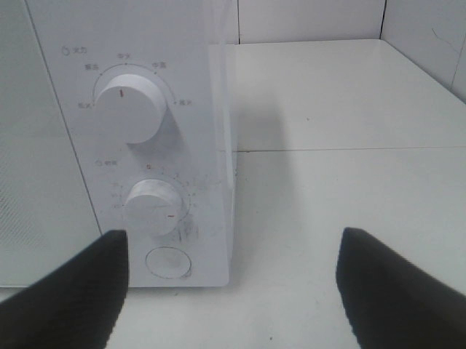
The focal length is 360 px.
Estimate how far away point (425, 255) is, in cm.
35.4
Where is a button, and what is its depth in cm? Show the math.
Position in the image: (168, 262)
Edge pixels: (145, 262), (190, 262)
Span in the image = 190 − 145 = 45 px
Actual span ≈ 3.5 cm
Distance = focal length × actual span ÷ span in the image = 360 × 3.5 ÷ 45 = 28.0 cm
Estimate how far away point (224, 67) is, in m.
0.273
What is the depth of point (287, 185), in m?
0.454
